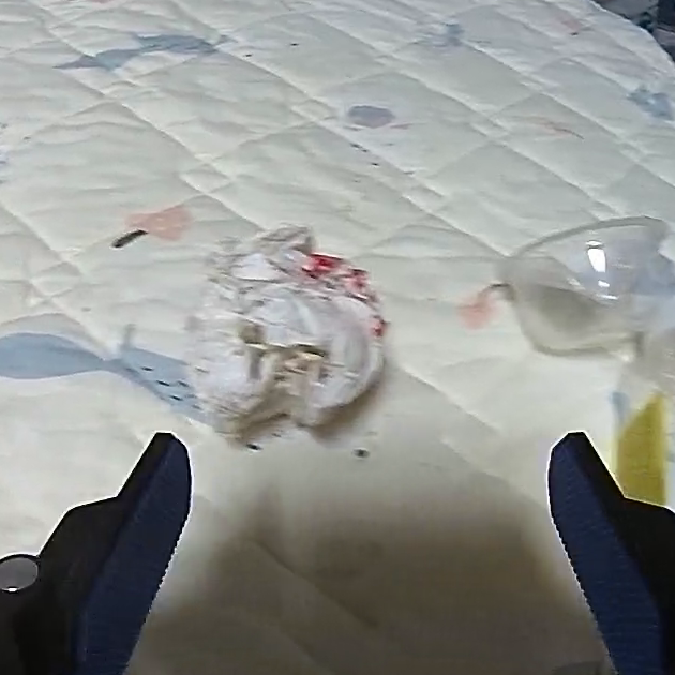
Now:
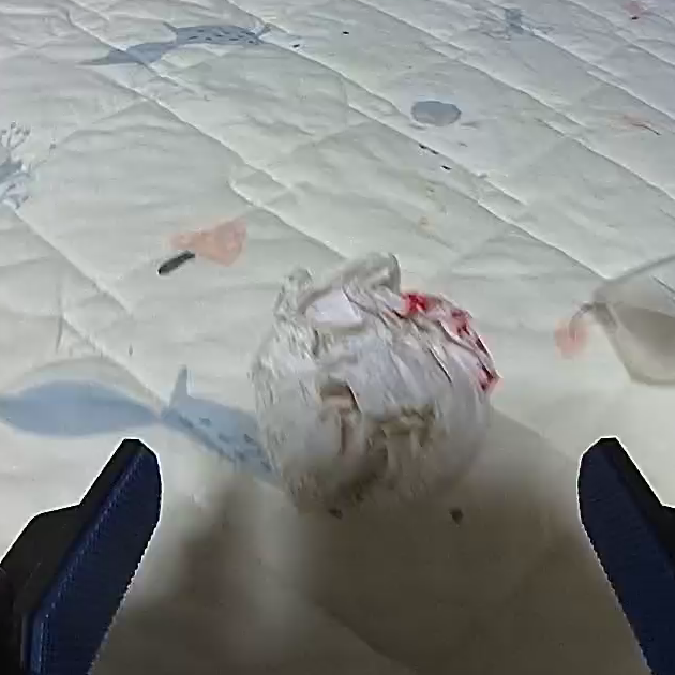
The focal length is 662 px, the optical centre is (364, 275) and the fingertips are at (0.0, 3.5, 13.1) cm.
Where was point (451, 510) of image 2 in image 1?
[357, 449]
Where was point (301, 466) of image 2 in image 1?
[219, 394]
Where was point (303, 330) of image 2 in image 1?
[230, 288]
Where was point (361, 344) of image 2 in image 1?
[271, 291]
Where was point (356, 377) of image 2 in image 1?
[264, 317]
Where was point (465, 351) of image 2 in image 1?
[361, 302]
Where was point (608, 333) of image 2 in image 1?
[512, 309]
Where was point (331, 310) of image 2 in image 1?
[251, 268]
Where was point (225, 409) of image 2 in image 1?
[164, 359]
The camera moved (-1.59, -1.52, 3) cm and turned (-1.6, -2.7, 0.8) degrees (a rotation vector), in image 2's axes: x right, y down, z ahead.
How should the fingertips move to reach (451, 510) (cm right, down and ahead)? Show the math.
In image 1: (357, 449)
Lens distortion: too large to triangulate
Depth by eye ≈ 17.1 cm
Right of the camera ≈ 2.4 cm
Down from the camera ≈ 6.4 cm
From the fingertips = (right, down, depth) - fingertips = (2.4, 6.4, 17.1) - (0.0, 3.5, 13.1) = (2.4, 2.9, 4.0) cm
Between the fingers? no
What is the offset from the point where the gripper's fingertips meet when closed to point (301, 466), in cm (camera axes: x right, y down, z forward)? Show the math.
In image 1: (219, 394)
Lens distortion: small
Corrected for the turn = (219, 394) rotated by (1.6, 2.7, -0.8) degrees = (253, 376)
Parallax in y = 376 - 466 = -90 px
Pixels from centre = 376 - 275 = 101 px
Depth = (focal length × move down - pixels from centre × move ahead) / parallax = (662 × (-1.52) - 101 × 3) / (-90) = (-1006.24 - 303) / (-90) = -1309.24 / (-90) = 14.5 cm
Right of the camera ≈ -1.4 cm
Down from the camera ≈ 4.4 cm
From the fingertips = (right, down, depth) - fingertips = (-1.4, 4.4, 14.5) - (0.0, 3.5, 13.1) = (-1.4, 0.9, 1.4) cm
Between the fingers? maybe
